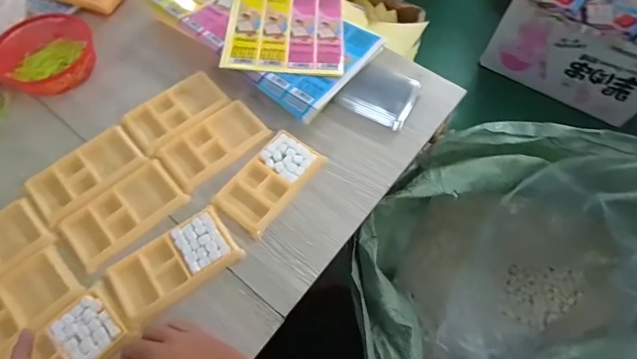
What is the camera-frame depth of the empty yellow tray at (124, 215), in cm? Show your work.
Edges: (73, 250), (171, 177)
Real span across the view ≈ 14.9 cm
Span in pixels = √((171 - 73)² + (250 - 177)²) = 122 px
Focal length ≈ 370 px
Distance from the camera = focal length × real span / span in pixels = 370 × 14.9 / 122 = 45.2 cm
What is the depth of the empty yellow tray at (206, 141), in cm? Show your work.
Edges: (170, 175), (254, 114)
Real span across the view ≈ 13.9 cm
Span in pixels = √((254 - 170)² + (175 - 114)²) = 104 px
Distance from the camera = focal length × real span / span in pixels = 370 × 13.9 / 104 = 49.5 cm
